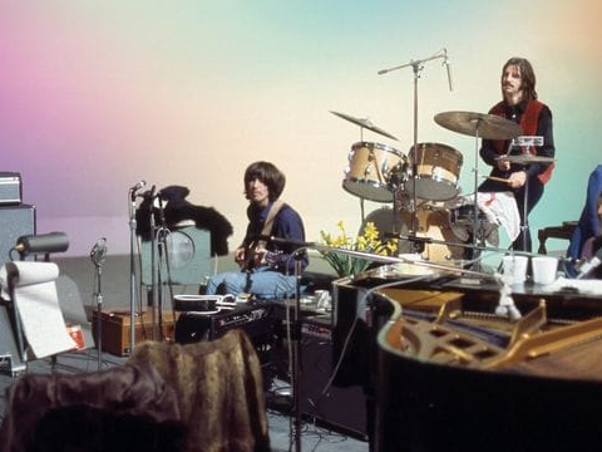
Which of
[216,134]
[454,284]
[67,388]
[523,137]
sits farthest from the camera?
[216,134]

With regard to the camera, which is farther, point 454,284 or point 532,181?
point 532,181

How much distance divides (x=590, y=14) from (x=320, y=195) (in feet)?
9.23

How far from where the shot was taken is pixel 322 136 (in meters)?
7.50

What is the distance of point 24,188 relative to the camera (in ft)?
20.8

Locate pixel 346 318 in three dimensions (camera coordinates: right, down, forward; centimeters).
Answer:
(17, 35, 331)

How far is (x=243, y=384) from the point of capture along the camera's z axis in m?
2.73

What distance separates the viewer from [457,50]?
24.8 ft

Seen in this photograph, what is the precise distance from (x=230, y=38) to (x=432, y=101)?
1848 millimetres

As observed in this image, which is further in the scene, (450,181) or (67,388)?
(450,181)

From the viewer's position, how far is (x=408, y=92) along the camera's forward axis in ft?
24.9

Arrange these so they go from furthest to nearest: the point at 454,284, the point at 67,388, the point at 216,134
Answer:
the point at 216,134
the point at 454,284
the point at 67,388

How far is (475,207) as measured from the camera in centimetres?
614

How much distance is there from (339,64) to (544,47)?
1828 millimetres

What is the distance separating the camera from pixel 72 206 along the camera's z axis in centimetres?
657

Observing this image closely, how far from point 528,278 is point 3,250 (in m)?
3.60

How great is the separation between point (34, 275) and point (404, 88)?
409cm

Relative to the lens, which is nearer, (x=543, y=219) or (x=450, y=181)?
(x=450, y=181)

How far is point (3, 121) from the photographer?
6.21 m

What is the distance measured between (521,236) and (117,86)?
3.24 m

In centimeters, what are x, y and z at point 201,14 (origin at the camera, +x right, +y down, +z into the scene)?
(-78, -166, 693)

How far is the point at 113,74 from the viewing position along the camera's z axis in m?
6.64

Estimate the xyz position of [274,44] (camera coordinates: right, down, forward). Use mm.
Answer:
(-220, -1482, 7206)
